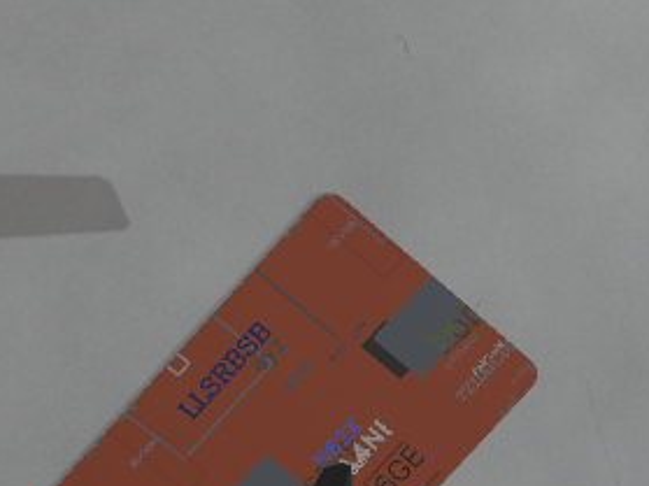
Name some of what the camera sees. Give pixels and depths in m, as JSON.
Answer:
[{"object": "card", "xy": [277, 415], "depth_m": 0.220}]

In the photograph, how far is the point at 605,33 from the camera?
20.5 cm

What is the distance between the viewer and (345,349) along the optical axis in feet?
0.71

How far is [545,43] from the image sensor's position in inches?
8.08

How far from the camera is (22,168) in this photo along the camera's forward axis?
0.21 metres

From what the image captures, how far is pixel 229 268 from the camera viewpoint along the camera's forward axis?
0.21 m

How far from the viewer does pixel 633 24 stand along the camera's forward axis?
20.4cm

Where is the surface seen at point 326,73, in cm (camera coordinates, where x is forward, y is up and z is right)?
(20.7, 3.0, 0.0)

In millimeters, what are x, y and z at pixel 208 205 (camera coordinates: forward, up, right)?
(212, 7, -20)

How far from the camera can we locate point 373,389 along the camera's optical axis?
0.719 ft

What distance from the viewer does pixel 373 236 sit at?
0.697 feet
